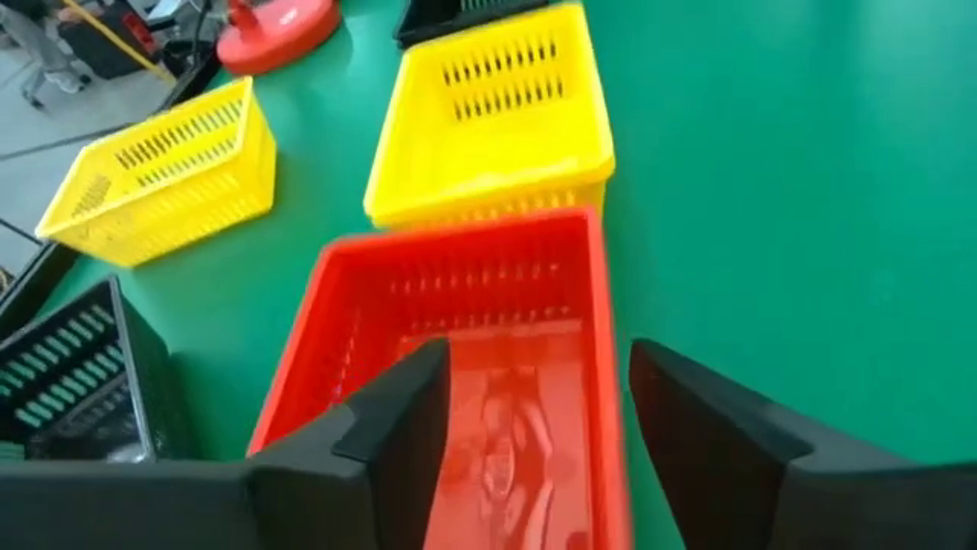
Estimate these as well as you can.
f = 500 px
### Would the horizontal pixel coordinate of the centre be smaller than that of the yellow basket near [171, 181]?
A. no
B. yes
A. no

### Say the yellow basket near [171, 181] is blown leftward. Does it drift toward the edge or the middle of the image?
A. the middle
B. the edge
B. the edge

